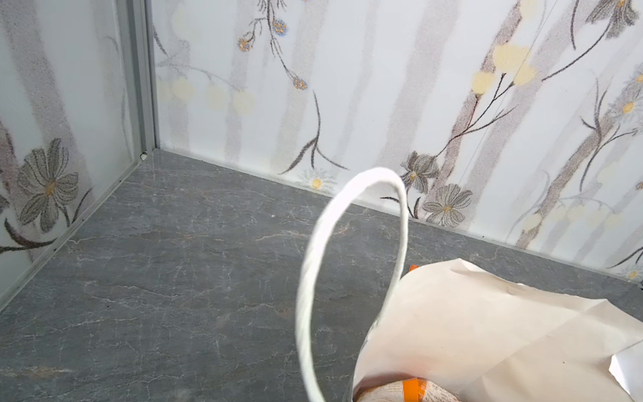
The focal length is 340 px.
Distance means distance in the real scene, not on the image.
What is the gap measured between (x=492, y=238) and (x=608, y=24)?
42.2 centimetres

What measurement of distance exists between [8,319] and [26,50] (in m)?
0.264

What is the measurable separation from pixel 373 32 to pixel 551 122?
0.367 meters

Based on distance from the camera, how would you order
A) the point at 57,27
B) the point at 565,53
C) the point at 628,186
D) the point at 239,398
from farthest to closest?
the point at 628,186
the point at 565,53
the point at 57,27
the point at 239,398

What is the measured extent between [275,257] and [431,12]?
43.0 cm

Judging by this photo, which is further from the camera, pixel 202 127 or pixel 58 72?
pixel 202 127

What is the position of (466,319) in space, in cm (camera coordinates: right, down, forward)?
(10.1, 7.6, 21.5)

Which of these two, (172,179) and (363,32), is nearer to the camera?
(363,32)

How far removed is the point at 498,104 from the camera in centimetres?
58.8

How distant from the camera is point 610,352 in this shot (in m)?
0.203

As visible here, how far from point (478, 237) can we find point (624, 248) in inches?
14.62

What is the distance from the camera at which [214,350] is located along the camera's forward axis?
39.1cm

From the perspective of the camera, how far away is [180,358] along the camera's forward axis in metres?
0.378

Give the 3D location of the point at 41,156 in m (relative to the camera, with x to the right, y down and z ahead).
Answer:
(-0.335, -0.047, 0.462)

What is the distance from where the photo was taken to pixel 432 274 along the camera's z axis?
0.189m

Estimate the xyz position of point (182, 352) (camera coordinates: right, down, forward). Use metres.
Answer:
(-0.151, 0.159, 0.383)

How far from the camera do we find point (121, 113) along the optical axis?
1.974 ft

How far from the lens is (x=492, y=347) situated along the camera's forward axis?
0.770 feet

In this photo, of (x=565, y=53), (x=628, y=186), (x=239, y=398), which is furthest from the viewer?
(x=628, y=186)

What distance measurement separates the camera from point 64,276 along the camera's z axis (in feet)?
1.395

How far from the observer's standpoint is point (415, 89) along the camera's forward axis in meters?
0.592

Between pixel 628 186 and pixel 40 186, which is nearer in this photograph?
pixel 40 186

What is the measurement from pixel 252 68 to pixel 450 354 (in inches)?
20.52
